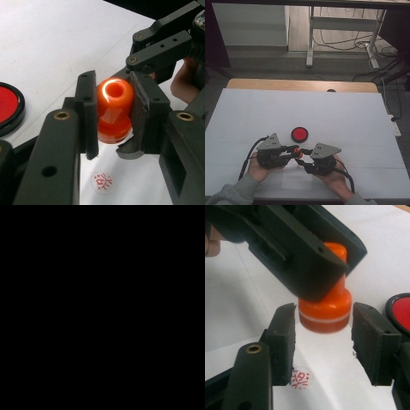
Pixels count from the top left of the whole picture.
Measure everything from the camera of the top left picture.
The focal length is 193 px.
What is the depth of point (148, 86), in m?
0.088
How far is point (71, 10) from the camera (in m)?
0.405
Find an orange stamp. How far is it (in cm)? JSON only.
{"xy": [115, 109], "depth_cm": 9.4}
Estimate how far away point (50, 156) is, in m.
0.055
